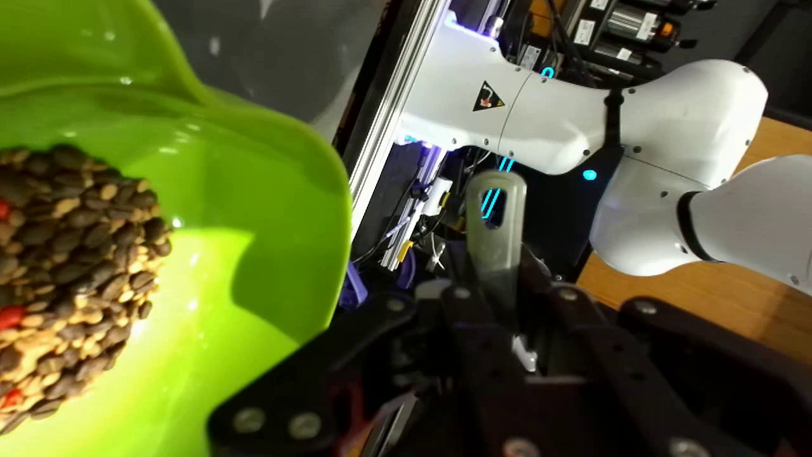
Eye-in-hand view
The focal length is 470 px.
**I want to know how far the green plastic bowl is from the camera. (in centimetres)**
19.8 cm

